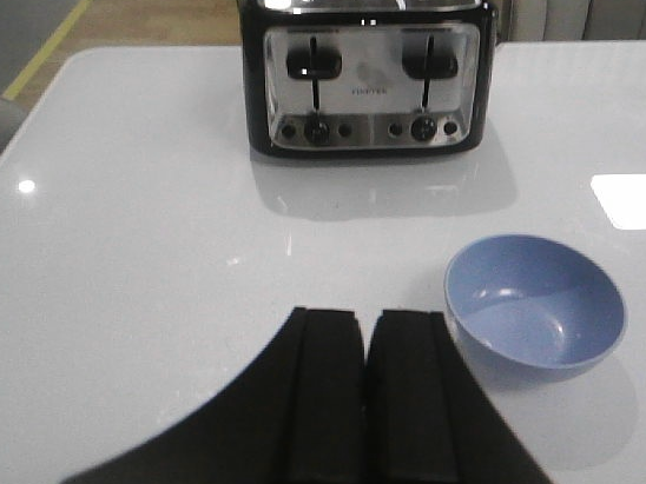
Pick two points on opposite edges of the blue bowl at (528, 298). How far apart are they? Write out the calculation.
True span ≈ 13.2 cm
Edge pixels: (447, 273), (621, 331)
Span in the image = √((621 - 447)² + (331 - 273)²) = 183 px
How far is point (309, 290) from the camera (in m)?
0.51
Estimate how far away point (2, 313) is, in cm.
48.6
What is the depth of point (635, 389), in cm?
44.4
